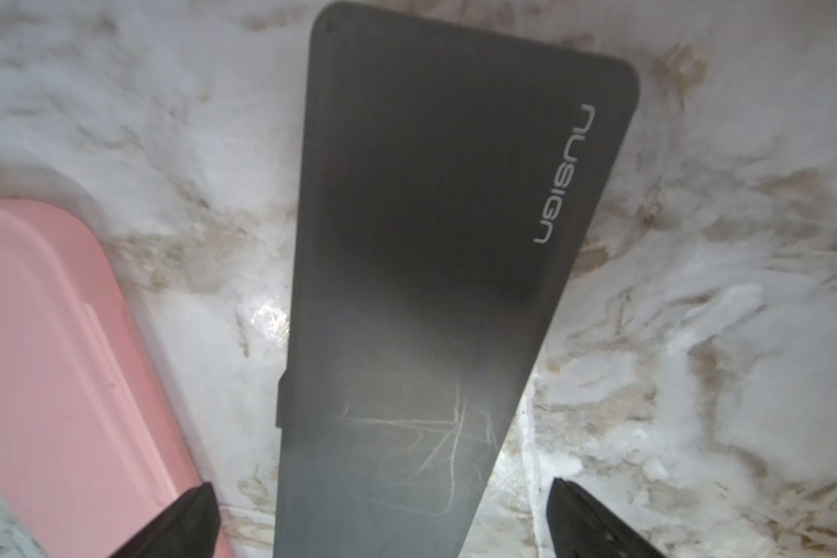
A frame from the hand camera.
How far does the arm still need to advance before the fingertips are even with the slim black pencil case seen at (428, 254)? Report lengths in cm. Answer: 1.8 centimetres
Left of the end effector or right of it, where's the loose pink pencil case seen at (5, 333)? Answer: Left
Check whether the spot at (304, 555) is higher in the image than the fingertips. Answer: No
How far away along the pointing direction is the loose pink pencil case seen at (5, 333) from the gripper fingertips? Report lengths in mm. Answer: 35 millimetres
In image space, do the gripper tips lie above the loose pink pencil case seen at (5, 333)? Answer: No
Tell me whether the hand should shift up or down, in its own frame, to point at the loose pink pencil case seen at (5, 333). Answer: Up
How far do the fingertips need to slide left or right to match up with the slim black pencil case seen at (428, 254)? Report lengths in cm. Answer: 1.1 centimetres right
